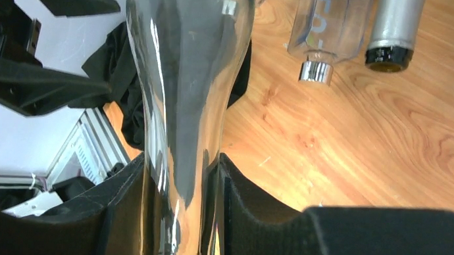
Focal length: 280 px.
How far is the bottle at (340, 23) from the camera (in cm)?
31.2
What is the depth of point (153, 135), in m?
0.114
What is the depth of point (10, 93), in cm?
23.7
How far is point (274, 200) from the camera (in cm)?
8.4
